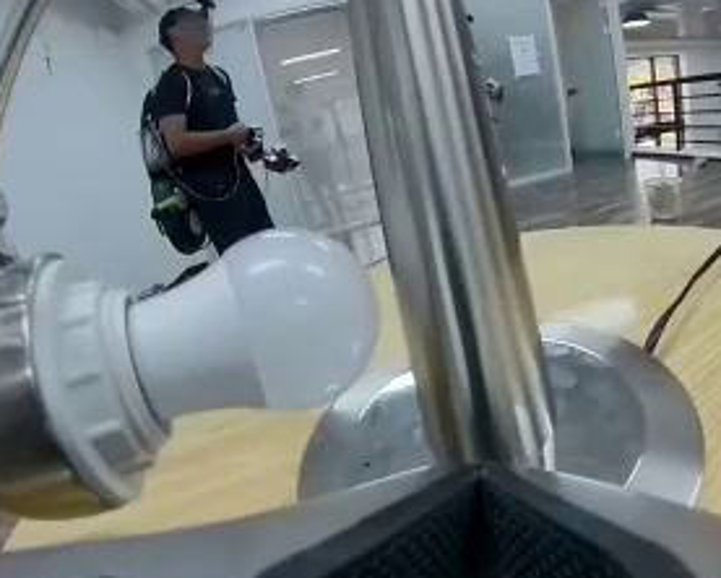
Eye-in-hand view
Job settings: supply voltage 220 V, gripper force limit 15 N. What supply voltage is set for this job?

220 V

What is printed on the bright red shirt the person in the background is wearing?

The person's shirt is not red; it is a dark, nearly black short-sleeved shirt.

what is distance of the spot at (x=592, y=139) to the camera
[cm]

442.2 cm

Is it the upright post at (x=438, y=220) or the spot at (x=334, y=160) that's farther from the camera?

the spot at (x=334, y=160)

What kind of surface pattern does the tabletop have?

It has a pale, light-brown wood-grain look.

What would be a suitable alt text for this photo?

A white light bulb in a socket beside a shiny metal pole on a wooden table, with a person wearing a backpack standing behind.

